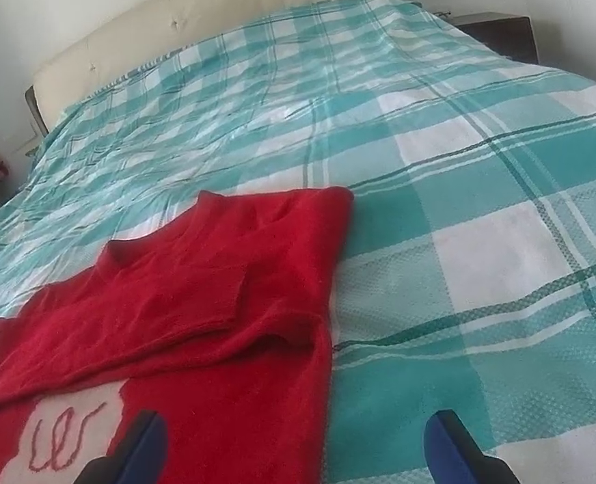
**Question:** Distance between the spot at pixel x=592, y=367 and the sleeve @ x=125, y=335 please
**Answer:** About 29.5 centimetres.

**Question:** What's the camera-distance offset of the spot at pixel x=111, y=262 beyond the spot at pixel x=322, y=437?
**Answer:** 24.7 centimetres.

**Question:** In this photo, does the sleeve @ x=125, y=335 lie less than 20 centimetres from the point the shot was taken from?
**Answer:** No

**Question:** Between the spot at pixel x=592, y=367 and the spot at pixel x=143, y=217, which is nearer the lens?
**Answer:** I'd say the spot at pixel x=592, y=367.

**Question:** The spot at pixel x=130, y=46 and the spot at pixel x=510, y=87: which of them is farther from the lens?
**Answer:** The more distant is the spot at pixel x=130, y=46.

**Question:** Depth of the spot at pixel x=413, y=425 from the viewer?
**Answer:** Roughly 16.2 centimetres from the viewpoint.

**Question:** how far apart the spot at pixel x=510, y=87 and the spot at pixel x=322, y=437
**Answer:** 43.3 centimetres or so.

